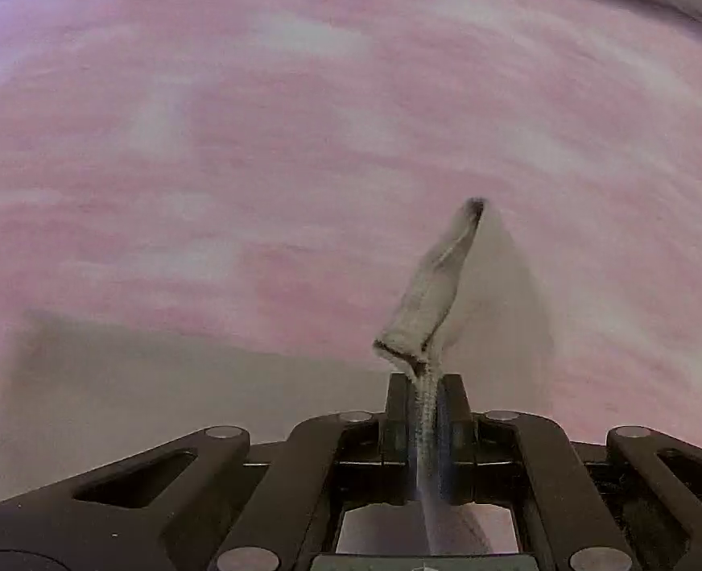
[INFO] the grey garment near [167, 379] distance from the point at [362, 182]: 15.3cm
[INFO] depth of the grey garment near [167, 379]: 26.3cm
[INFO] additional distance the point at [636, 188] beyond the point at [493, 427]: 25.4cm
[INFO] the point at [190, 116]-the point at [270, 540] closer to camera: the point at [270, 540]
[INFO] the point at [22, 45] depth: 38.3cm
